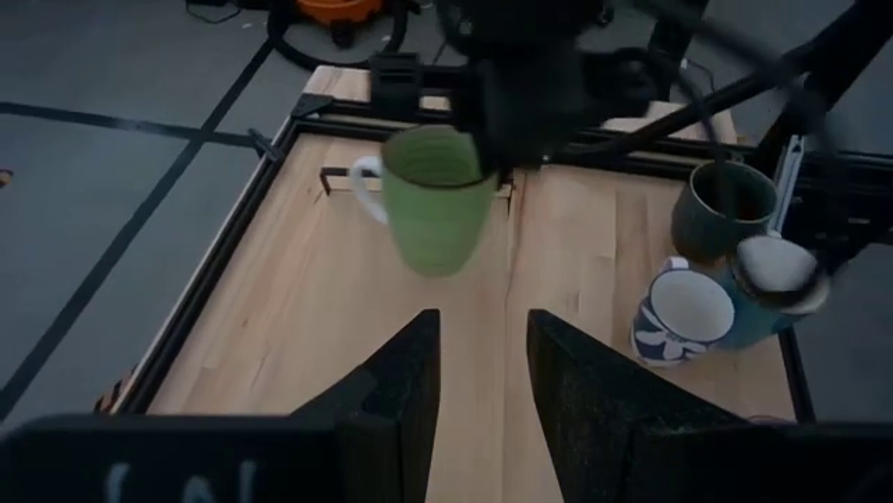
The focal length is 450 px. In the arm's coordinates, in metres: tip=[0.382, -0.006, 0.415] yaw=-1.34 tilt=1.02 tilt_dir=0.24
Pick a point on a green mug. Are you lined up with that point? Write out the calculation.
Green mug: at (436, 196)
Where the gripper would land if lowered vertically: below the image
Offset right in the image ≈ -0.022 m
Offset up in the image ≈ 0.166 m
Image right, in the arm's axes = (cos(yaw), sin(yaw)) = (cos(-1.34), sin(-1.34)) = (0.229, -0.973)
Image up, in the arm's axes = (-sin(yaw), cos(yaw)) = (0.973, 0.229)
Move = offset right × image right + offset up × image up = -0.022 × (0.229, -0.973) + 0.166 × (0.973, 0.229) = (0.156, 0.059) m
New position = tip + move = (0.382, -0.006) + (0.156, 0.059) = (0.538, 0.053) m
Length of the move = √(0.156² + 0.059²) = 0.167 m
Lined up (within 0.02 m)? 0.167 ≥ 0.02, so no
